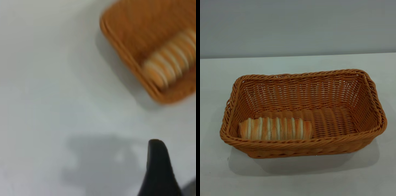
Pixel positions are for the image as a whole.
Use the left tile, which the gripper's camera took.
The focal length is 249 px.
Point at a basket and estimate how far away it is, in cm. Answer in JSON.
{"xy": [136, 28], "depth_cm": 49.5}
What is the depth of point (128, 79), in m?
0.490
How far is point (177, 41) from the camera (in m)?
0.450
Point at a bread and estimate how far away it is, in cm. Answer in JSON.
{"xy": [173, 57], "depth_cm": 44.0}
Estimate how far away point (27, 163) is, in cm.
45.8
